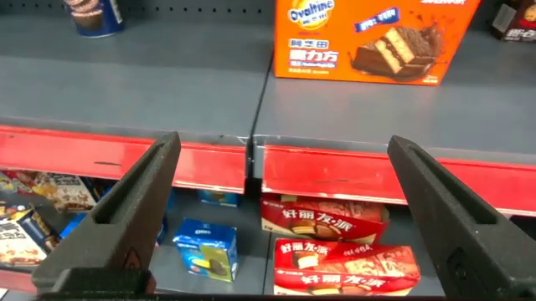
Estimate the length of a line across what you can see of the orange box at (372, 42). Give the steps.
Actual size ≈ 15.4 cm
Edge pixels: (275, 42), (459, 42)
Apparent size = 459 − 275 = 184 px
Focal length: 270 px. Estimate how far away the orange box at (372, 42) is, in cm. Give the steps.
Distance = focal length × actual size ÷ apparent size = 270 × 15.4 ÷ 184 = 22.6 cm
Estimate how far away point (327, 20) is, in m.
0.226
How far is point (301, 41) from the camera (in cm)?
24.0
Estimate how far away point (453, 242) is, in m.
0.079
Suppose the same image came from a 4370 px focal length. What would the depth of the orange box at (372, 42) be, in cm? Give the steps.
Distance = focal length × actual size ÷ apparent size = 4370 × 15.4 ÷ 184 = 365.8 cm
